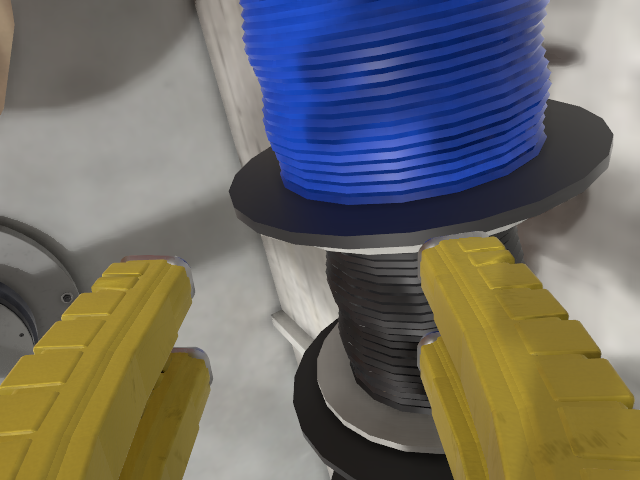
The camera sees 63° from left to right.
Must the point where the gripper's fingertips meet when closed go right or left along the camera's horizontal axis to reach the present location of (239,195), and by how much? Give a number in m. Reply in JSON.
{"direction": "left", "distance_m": 0.050}

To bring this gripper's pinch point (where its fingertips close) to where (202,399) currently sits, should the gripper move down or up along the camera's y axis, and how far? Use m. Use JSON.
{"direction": "down", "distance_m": 0.021}

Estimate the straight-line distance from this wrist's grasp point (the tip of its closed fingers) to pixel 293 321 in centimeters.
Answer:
138.8

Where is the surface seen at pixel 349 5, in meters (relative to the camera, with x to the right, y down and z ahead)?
(0.014, -0.109, 0.245)

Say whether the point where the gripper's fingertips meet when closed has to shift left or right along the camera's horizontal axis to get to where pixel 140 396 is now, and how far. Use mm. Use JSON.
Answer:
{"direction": "left", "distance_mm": 33}

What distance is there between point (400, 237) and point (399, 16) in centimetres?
10.2

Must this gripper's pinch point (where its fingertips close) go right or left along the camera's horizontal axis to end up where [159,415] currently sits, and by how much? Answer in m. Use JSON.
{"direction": "left", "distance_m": 0.036}

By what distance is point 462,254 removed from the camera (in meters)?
0.127

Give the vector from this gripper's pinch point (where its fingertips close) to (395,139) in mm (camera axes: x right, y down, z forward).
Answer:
(41, -74, 123)

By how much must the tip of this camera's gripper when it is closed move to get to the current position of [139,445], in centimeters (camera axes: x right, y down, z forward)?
(-3.8, 2.4, -2.5)

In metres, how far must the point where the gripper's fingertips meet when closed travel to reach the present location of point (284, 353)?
1.537

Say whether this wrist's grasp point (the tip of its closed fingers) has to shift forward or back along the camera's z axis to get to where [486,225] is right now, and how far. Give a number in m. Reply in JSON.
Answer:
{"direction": "forward", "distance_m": 0.107}

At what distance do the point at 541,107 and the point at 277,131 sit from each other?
15.1cm

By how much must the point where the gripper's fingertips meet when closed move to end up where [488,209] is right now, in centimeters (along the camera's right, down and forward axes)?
(8.5, -3.8, 11.3)

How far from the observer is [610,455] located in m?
0.071

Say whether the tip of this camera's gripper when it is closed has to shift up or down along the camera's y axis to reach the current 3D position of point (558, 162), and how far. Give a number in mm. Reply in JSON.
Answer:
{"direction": "up", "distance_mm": 66}

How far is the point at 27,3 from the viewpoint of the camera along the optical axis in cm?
104.8

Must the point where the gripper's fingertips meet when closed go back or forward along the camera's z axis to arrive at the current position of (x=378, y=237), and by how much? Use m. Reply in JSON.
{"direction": "forward", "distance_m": 0.114}

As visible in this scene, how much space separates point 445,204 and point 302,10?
0.120 meters

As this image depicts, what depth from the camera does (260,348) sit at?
1.591m
